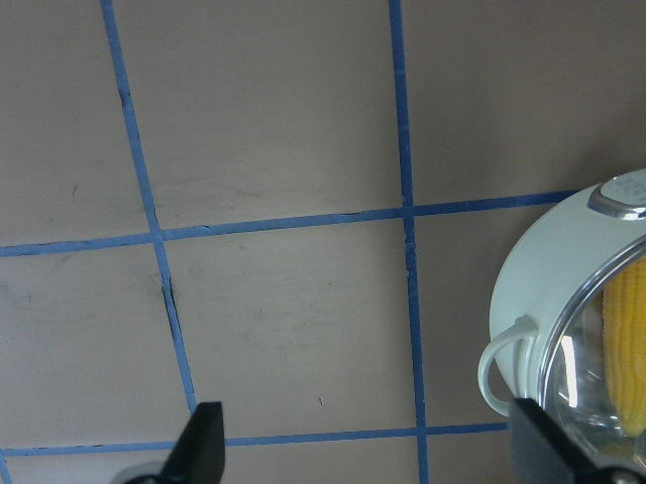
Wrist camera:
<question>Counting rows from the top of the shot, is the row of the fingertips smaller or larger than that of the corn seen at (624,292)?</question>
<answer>The row number is larger for the fingertips.</answer>
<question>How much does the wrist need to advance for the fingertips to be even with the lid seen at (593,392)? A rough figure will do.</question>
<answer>About 23 cm, forward only.</answer>
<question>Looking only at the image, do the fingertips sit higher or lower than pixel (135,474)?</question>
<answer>The fingertips are higher in the image.</answer>
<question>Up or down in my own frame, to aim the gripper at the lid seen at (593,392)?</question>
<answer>You'd move down.</answer>
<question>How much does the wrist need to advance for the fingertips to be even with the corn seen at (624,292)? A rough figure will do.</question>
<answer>About 19 cm, forward only.</answer>
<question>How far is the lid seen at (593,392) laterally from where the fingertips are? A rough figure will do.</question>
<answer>Should be 22 cm right.</answer>
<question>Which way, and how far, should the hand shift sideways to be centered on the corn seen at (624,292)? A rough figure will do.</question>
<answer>About 21 cm right.</answer>
